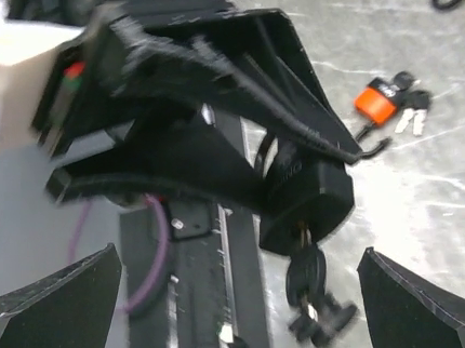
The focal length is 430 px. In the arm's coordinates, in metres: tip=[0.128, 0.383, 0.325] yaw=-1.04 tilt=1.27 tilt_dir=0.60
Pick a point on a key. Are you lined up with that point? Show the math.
Key: at (307, 272)
Going straight down, the gripper lands at: (319, 339)
Offset right in the picture ≈ 0.019 m (measured parallel to the ground, though from here the point appears left of the landing spot)
Offset up in the picture ≈ 0.005 m
Picture right, in the arm's axes = (cos(yaw), sin(yaw)) = (cos(-1.04), sin(-1.04)) = (0.506, -0.862)
Picture up, in the arm's axes = (-sin(yaw), cos(yaw)) = (0.862, 0.506)
Move = offset right × picture right + offset up × picture up = 0.019 × (0.506, -0.862) + 0.005 × (0.862, 0.506) = (0.014, -0.014) m
New position = tip + move = (0.128, 0.383) + (0.014, -0.014) = (0.142, 0.369) m
Distance to move = √(0.014² + (-0.014)²) = 0.01980 m
Lined up (within 0.02 m)? 0.01980 < 0.02, so yes
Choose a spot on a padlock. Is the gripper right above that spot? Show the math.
Padlock: at (305, 201)
Going straight down, the gripper lands at: (319, 339)
Offset right in the picture ≈ 0.020 m (measured parallel to the ground, though from here the point appears left of the landing spot)
Offset up in the picture ≈ 0.034 m
Picture right, in the arm's axes = (cos(yaw), sin(yaw)) = (cos(-1.04), sin(-1.04)) = (0.506, -0.862)
Picture up, in the arm's axes = (-sin(yaw), cos(yaw)) = (0.862, 0.506)
Move = offset right × picture right + offset up × picture up = 0.020 × (0.506, -0.862) + 0.034 × (0.862, 0.506) = (0.039, 0.000) m
New position = tip + move = (0.128, 0.383) + (0.039, 0.000) = (0.167, 0.383) m
Distance to move = √(0.039² + 0.000²) = 0.039 m
Lined up (within 0.02 m)? 0.039 ≥ 0.02, so no
